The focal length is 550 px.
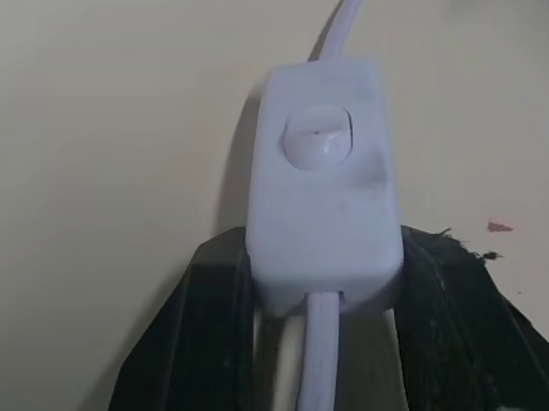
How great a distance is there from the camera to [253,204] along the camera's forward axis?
8.9 cm

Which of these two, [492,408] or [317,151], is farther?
[317,151]

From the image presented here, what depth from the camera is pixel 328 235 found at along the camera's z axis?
0.083 metres

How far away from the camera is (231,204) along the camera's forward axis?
11.8 cm

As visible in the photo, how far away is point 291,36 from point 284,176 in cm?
6.9

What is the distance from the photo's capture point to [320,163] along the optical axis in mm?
90

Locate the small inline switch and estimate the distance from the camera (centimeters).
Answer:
[324, 186], 8.8 centimeters

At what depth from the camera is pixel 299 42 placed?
5.74 inches

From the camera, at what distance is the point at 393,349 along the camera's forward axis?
10.3cm

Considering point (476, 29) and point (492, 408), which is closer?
point (492, 408)

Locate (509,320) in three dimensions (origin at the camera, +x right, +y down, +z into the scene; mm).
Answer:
(29, 14, 67)

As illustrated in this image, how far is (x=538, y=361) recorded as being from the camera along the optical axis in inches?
2.49

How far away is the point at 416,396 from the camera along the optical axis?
8.0cm

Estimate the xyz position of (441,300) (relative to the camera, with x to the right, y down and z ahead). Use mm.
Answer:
(22, 12, 71)

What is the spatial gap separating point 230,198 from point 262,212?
32mm

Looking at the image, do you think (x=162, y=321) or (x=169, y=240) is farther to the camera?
(x=169, y=240)

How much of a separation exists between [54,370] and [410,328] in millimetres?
59
